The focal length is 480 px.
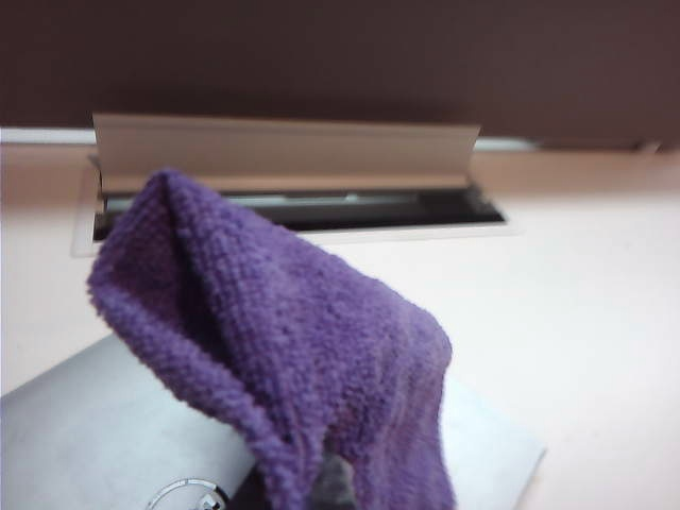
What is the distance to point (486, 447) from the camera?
27.2cm

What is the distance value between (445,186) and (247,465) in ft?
1.21

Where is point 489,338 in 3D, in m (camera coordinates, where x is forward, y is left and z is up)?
(0.362, -0.105, -0.062)

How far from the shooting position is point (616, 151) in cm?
67.4

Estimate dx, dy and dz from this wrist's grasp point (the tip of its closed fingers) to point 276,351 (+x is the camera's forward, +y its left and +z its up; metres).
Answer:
(-0.007, 0.004, 0.021)

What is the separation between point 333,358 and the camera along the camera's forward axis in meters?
0.10

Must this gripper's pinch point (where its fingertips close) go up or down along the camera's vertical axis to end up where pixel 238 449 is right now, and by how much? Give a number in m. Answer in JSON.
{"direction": "down", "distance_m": 0.060}

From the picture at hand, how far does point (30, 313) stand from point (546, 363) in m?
0.35

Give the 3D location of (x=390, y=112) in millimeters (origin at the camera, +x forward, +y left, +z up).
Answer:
(502, -43, 150)

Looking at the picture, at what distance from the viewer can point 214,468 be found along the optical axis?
0.775ft

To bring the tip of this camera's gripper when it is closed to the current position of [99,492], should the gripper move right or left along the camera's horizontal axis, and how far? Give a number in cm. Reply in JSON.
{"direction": "left", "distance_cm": 10.4}

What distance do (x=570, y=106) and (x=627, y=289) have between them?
242mm

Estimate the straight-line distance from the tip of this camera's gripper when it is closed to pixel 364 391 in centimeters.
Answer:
2.0

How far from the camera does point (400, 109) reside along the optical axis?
1.655 feet

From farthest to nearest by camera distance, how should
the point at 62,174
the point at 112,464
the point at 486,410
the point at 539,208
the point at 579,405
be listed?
the point at 539,208 > the point at 62,174 > the point at 579,405 > the point at 486,410 > the point at 112,464

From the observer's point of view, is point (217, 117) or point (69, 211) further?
point (217, 117)

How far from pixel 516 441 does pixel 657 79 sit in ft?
1.66

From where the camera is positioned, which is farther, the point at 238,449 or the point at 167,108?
the point at 167,108

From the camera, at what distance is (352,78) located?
1.516 feet

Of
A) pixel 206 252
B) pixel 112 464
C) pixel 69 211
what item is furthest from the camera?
pixel 69 211

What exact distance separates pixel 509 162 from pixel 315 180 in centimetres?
25.6

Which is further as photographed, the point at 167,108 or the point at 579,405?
the point at 167,108

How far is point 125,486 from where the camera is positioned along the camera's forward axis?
22.3 centimetres

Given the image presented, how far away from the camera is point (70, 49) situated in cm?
38.2

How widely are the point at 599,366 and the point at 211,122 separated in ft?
1.22

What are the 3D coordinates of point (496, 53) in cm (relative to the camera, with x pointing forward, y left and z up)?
(48.4, -14.7, 20.2)

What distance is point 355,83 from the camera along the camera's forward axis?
0.47 m
